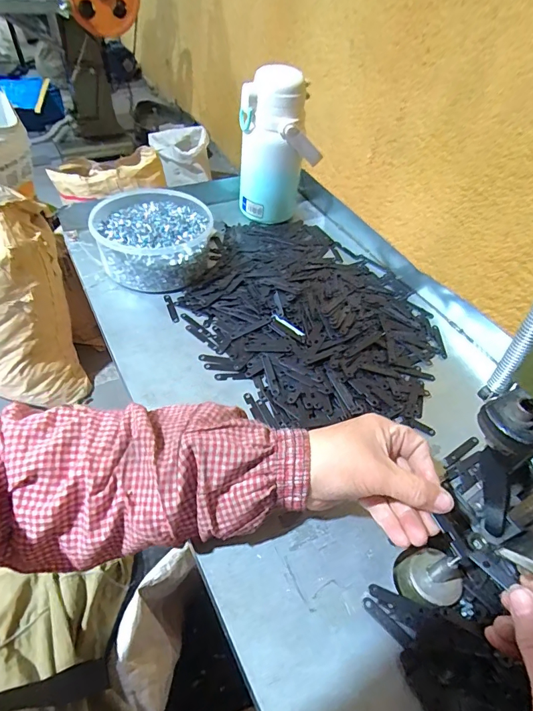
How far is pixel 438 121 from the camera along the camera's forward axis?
1.278 meters

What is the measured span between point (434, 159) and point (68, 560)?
4.851 ft

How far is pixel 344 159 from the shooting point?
1.671 metres

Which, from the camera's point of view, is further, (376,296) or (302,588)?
(376,296)

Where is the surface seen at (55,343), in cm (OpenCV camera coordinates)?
(-64.2, -3.8, 124.9)

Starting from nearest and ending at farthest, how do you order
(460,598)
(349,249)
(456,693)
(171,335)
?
(456,693)
(460,598)
(171,335)
(349,249)

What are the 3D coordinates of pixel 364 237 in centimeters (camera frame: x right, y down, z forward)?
(15.6, -18.9, 65.3)

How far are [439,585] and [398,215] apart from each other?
142.4 cm

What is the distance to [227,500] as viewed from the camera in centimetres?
28.8

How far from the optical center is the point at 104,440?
293mm

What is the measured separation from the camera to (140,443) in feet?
0.953

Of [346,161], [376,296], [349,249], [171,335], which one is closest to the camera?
[171,335]

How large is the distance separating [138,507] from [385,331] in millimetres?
338

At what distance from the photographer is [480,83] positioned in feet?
3.802

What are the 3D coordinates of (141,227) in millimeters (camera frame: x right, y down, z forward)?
(-161, -166, 529)

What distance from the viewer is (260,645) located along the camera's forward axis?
11.23 inches

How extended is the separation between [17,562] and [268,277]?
0.396 metres

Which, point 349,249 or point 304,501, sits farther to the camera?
point 349,249

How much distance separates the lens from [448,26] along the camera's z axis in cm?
118.7

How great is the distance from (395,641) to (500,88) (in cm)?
130.4

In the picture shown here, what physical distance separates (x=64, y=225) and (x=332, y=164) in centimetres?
137.2

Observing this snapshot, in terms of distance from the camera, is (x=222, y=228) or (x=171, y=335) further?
(x=222, y=228)

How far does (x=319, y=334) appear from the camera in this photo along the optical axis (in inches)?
18.26
